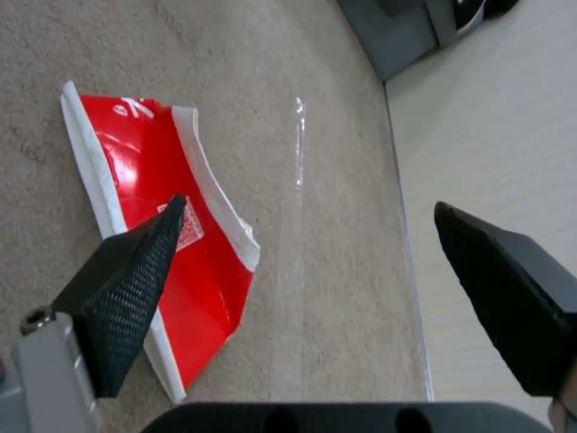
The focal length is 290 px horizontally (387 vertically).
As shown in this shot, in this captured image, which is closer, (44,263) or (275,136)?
(44,263)

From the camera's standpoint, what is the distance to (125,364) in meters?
0.08

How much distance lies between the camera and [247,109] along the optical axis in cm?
36.5

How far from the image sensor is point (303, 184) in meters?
0.43

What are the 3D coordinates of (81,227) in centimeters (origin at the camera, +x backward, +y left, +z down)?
(-19.1, 13.6, 0.5)

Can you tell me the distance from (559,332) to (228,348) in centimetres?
23.5

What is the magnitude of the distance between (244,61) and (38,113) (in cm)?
24.6

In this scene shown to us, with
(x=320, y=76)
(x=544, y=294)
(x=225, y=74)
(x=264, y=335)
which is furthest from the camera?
(x=320, y=76)

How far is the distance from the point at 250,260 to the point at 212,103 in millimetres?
165

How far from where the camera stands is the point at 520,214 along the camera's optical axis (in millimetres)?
555

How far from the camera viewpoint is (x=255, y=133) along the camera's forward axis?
36.7cm

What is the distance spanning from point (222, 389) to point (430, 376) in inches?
19.91

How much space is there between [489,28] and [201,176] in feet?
2.68

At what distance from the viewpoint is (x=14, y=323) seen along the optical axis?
156 millimetres

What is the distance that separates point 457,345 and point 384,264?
0.570 ft

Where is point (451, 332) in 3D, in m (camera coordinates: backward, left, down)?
(-0.577, -0.313, 0.168)

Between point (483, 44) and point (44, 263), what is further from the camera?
point (483, 44)

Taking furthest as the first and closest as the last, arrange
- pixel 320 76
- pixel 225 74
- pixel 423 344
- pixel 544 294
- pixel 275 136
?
pixel 423 344 → pixel 320 76 → pixel 275 136 → pixel 225 74 → pixel 544 294

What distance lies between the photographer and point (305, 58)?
53.9cm

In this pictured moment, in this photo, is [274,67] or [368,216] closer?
[274,67]

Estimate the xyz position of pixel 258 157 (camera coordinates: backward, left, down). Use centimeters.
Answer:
(-36.1, 4.0, -5.5)

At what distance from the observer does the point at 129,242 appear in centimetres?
9.0

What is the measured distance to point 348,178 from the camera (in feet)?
1.86
